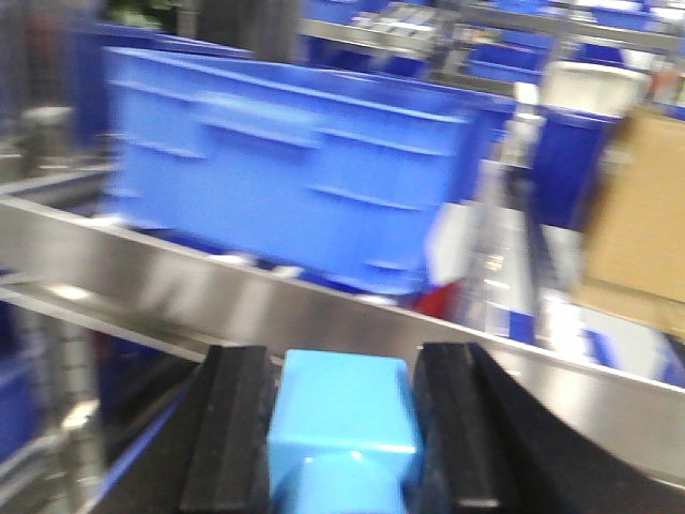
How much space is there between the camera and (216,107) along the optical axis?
46.8 centimetres

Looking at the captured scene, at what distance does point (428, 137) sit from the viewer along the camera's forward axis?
0.427 meters

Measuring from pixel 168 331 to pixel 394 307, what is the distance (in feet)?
0.713

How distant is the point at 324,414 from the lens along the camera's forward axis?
0.337 feet

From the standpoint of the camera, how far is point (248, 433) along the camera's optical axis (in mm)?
85

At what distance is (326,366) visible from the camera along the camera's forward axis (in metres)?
0.117

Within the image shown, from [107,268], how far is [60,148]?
0.344 meters

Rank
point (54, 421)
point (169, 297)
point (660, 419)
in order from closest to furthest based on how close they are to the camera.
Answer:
point (660, 419)
point (169, 297)
point (54, 421)

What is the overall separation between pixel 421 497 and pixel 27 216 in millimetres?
409

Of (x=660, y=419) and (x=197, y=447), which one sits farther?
(x=660, y=419)

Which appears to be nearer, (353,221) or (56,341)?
(353,221)

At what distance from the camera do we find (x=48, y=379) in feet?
2.480

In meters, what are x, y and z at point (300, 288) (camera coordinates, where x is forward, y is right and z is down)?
(0.447, -0.036, 0.041)

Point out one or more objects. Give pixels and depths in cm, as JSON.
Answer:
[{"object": "light blue block", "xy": [341, 423], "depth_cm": 10.1}, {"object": "large blue bin", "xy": [290, 162], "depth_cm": 46.2}, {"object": "rail", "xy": [214, 304], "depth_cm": 47.4}, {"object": "cardboard box", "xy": [637, 214], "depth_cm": 42.4}]

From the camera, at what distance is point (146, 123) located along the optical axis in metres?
0.497

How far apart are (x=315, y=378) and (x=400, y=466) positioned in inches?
1.05

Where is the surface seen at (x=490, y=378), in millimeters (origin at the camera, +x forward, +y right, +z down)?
(98, 27, 25)

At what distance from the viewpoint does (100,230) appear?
1.426 ft
